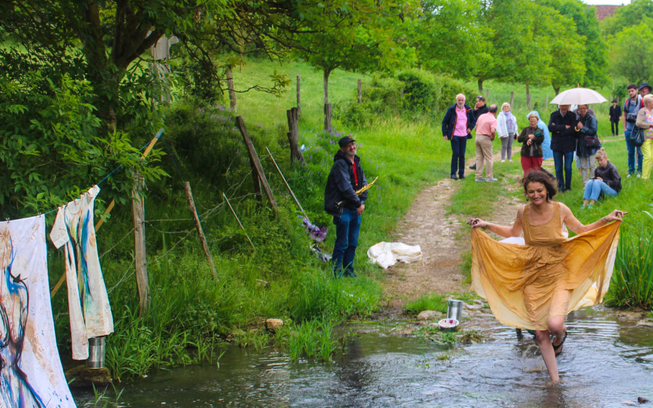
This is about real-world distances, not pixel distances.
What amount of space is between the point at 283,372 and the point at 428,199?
8.42 metres

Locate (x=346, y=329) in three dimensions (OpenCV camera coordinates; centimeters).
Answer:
(24, 157, 740)

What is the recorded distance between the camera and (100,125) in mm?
6402

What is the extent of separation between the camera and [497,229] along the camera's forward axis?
605 cm

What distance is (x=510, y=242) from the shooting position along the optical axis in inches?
261

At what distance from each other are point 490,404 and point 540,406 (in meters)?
0.40

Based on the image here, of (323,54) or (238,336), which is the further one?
(323,54)

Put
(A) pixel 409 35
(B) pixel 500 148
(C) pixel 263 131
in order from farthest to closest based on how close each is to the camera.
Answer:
(A) pixel 409 35 > (B) pixel 500 148 > (C) pixel 263 131

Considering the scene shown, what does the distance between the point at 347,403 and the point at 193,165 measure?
721cm

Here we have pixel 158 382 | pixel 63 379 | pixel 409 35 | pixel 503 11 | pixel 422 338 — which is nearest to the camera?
pixel 63 379

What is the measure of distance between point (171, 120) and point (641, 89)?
10560 mm

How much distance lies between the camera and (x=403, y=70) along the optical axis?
24203 mm

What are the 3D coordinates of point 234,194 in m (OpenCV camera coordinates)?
(-1.57, -0.16, 10.12)

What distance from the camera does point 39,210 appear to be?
5305mm

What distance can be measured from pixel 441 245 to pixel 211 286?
4.82 meters

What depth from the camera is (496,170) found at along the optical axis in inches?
656

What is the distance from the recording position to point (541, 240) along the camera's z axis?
5.77 m

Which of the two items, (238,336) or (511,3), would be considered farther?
(511,3)

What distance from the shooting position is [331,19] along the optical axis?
9367mm

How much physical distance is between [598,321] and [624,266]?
0.85m

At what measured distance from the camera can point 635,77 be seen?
47.4 m

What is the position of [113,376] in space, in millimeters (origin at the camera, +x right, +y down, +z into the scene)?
(-2136, 1733, 5949)
